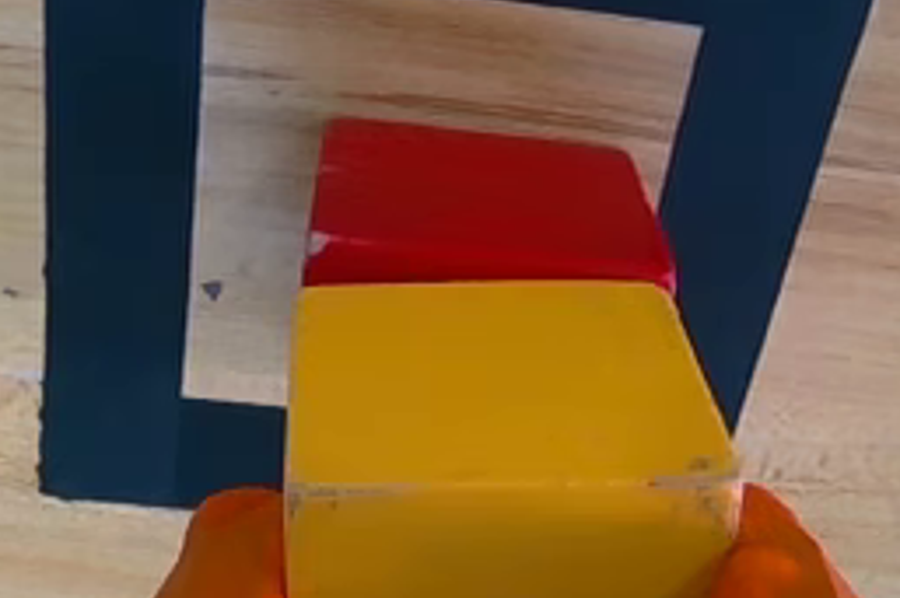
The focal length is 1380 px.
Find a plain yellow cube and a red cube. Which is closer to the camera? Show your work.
Plain yellow cube: at (513, 487), depth ≈ 12.1 cm
Red cube: at (418, 201), depth ≈ 15.6 cm
Depths: 12.1 < 15.6
Answer: plain yellow cube
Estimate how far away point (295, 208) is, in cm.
18.6
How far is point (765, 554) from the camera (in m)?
0.12
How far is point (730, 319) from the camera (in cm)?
19.5
